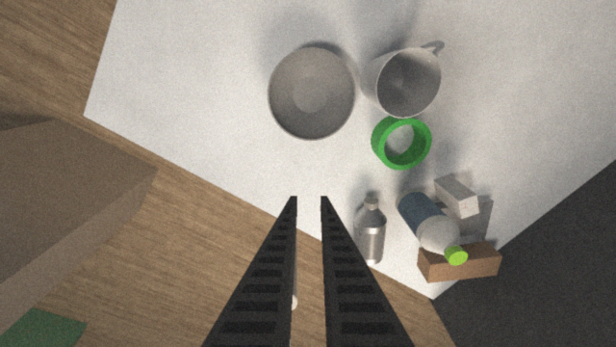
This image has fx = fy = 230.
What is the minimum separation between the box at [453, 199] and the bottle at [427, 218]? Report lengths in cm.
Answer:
2.3
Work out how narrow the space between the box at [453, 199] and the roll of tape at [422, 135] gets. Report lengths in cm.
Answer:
8.9
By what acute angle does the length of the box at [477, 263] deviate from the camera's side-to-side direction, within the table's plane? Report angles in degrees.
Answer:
7
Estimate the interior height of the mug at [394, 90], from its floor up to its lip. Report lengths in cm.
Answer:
10.5
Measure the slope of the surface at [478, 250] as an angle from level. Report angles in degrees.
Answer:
90
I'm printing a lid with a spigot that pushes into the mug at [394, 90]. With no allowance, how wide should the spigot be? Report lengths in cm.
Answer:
8.6
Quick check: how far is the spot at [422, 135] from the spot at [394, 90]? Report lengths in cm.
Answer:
9.7
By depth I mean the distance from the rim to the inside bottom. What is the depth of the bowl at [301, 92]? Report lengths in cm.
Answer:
4.1
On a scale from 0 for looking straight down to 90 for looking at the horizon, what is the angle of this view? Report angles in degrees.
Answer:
25
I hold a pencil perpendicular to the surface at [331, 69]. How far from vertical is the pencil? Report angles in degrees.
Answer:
44
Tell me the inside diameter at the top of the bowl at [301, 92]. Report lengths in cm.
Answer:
13.8
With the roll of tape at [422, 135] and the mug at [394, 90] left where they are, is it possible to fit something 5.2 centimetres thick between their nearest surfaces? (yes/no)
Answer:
no
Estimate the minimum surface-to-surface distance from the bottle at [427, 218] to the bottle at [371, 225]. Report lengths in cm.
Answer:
3.3
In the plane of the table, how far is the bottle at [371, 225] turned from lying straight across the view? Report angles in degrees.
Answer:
87
